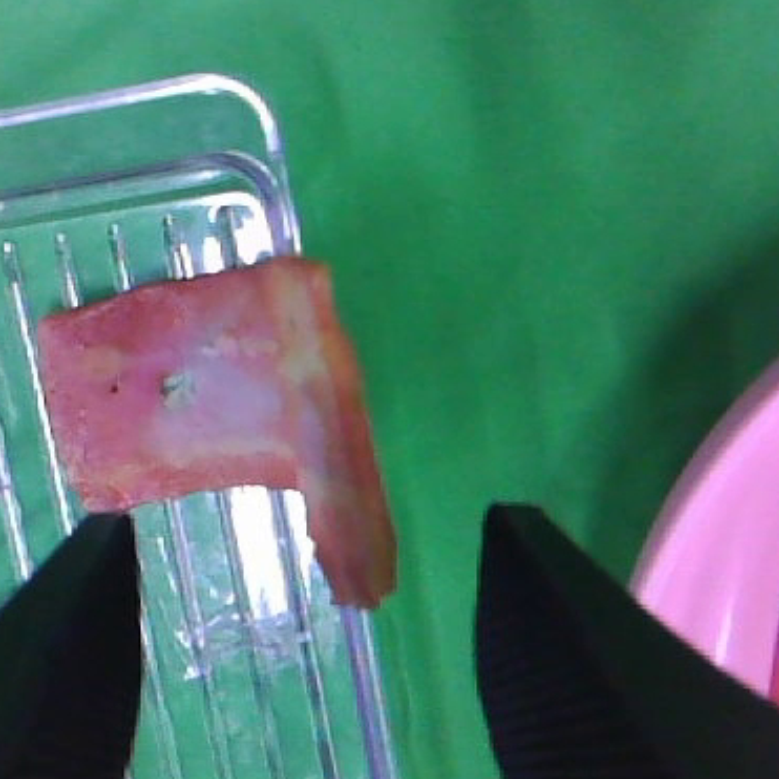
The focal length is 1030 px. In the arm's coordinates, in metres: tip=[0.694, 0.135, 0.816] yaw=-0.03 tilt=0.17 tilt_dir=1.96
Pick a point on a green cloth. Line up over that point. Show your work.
Green cloth: at (622, 110)
Spot straight below the gripper: (303, 563)
Offset right in the image ≈ 0.053 m
Offset up in the image ≈ 0.054 m
Image right, in the arm's axes = (cos(yaw), sin(yaw)) = (cos(-0.03), sin(-0.03)) = (1.000, -0.030)
Image up, in the arm's axes = (-sin(yaw), cos(yaw)) = (0.030, 1.000)
Move = offset right × image right + offset up × image up = 0.053 × (1.000, -0.030) + 0.054 × (0.030, 1.000) = (0.055, 0.052) m
Target = tip + move = (0.694, 0.135) + (0.055, 0.052) = (0.749, 0.187) m
Distance to move = √(0.055² + 0.052²) = 0.076 m
Lined up before moving (within 0.02 m)? 0.076 ≥ 0.02, so no
